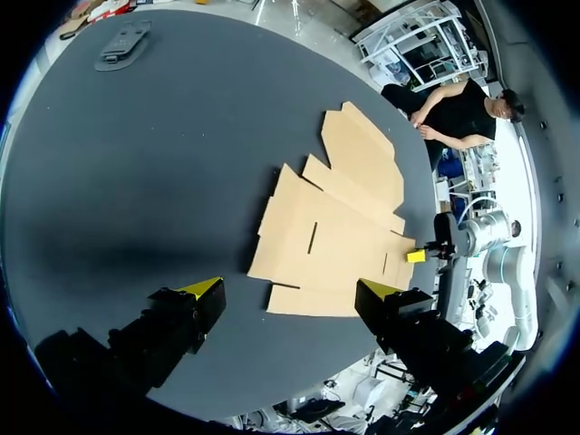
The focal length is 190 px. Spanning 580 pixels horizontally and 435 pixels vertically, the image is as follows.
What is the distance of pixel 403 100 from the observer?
870mm

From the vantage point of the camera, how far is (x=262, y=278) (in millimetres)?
210

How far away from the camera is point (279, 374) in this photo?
20.4 cm

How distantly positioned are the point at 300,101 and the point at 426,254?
38.5cm

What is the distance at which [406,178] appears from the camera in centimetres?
44.9

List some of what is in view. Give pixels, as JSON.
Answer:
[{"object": "metal phone stand", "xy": [123, 43]}]

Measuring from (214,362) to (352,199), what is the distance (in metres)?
0.313

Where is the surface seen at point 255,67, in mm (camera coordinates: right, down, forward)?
(-57, -226, 230)

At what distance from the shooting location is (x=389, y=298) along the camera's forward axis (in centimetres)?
7.4

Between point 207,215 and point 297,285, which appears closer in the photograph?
point 207,215

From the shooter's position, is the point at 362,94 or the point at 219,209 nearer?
the point at 219,209

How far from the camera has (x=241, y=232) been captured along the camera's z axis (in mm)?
204

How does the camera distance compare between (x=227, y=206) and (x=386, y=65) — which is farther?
(x=386, y=65)

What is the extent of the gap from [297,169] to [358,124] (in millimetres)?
200

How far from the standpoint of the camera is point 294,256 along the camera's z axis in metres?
0.235

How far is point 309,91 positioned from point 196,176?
0.241 metres

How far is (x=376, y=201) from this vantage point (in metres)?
0.345

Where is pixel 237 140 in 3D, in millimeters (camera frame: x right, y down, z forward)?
(-64, -87, 210)
